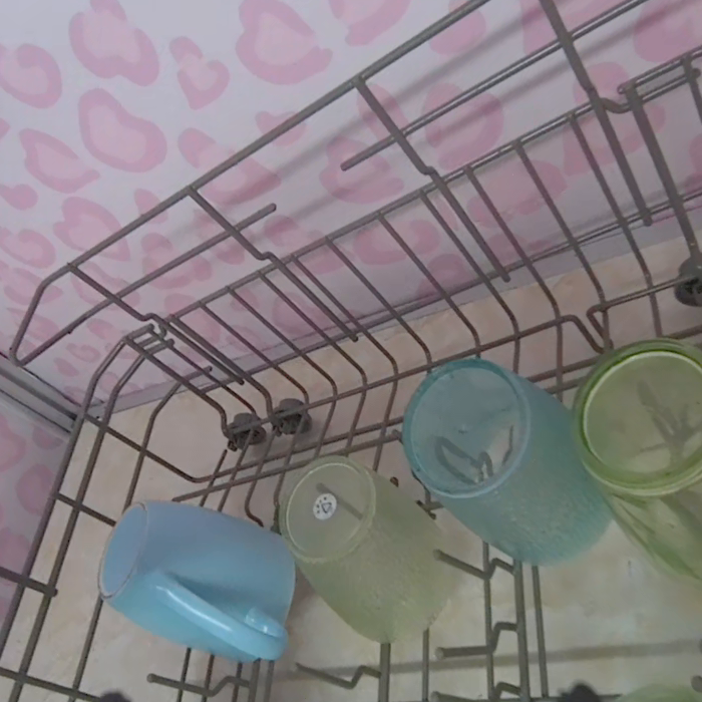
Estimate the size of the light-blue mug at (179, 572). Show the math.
Actual size ≈ 12.1 cm
Edges: (105, 552), (291, 604)
Size in the image = √((291 − 105)² + (604 − 552)²) = 193 px
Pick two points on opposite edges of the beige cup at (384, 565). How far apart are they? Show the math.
Actual size ≈ 10.9 cm
Edges: (296, 477), (436, 617)
Size in the image = √((436 − 296)² + (617 − 477)²) = 198 px
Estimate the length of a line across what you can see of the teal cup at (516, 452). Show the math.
Actual size ≈ 6.4 cm
Edges: (459, 521), (560, 402)
Size in the image = √((560 − 459)² + (521 − 402)²) = 156 px
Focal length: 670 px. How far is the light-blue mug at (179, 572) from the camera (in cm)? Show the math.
Distance = focal length × actual size / size in the image = 670 × 12.1 / 193 = 42.0 cm
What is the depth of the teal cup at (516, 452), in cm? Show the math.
Distance = focal length × actual size / size in the image = 670 × 6.4 / 156 = 27.5 cm
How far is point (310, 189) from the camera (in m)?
0.54
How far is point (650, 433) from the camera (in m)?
0.27
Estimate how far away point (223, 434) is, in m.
0.66
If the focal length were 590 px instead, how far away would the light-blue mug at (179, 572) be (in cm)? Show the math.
Distance = focal length × actual size / size in the image = 590 × 12.1 / 193 = 37.0 cm
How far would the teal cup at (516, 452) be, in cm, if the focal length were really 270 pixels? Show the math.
Distance = focal length × actual size / size in the image = 270 × 6.4 / 156 = 11.1 cm
